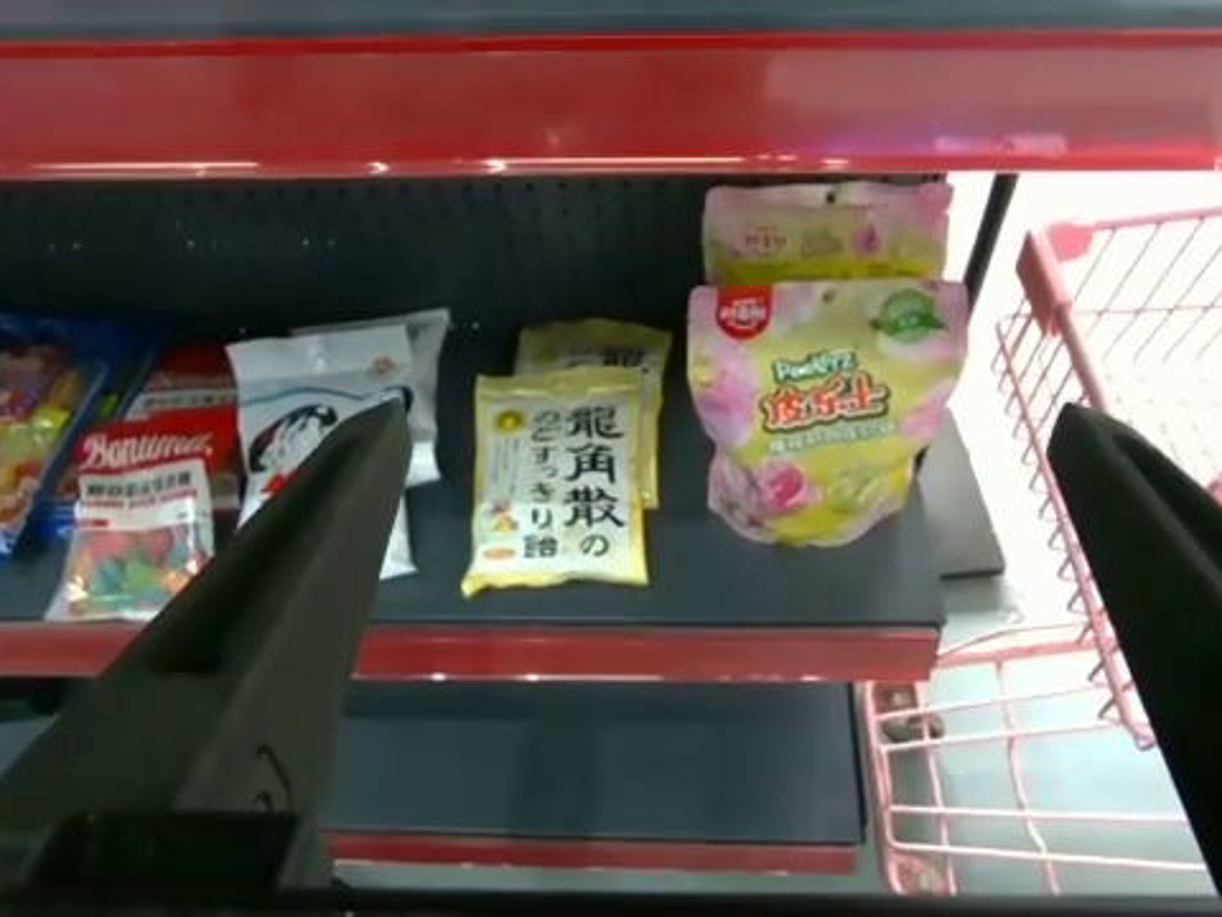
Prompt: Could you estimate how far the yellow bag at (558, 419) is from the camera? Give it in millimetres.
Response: I'd estimate 654 mm.

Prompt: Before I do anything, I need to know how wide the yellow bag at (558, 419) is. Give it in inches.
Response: About 4.7 in across.

